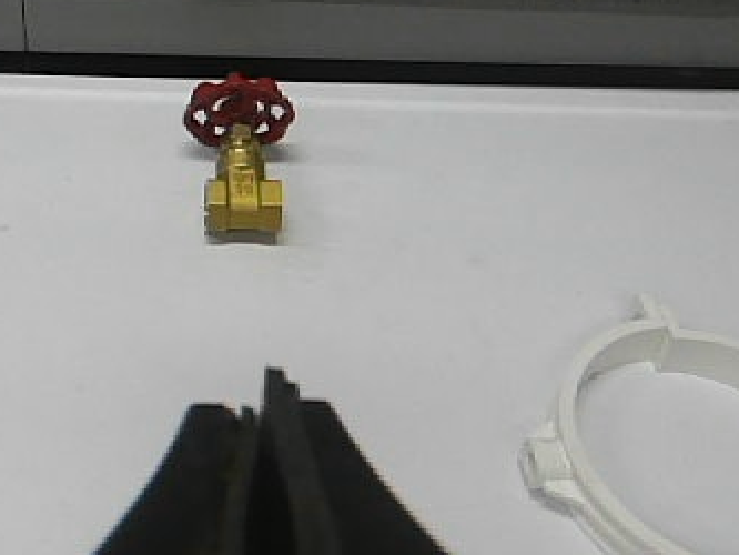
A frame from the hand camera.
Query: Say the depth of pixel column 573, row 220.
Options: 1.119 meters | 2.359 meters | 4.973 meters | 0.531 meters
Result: 0.531 meters
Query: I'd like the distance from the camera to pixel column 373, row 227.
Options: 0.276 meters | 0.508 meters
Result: 0.508 meters
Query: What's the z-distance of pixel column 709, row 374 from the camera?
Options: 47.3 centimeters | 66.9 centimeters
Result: 47.3 centimeters
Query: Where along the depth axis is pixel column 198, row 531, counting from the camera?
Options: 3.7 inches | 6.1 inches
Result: 3.7 inches
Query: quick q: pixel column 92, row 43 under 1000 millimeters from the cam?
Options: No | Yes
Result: Yes
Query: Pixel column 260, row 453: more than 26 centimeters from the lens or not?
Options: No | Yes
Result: No
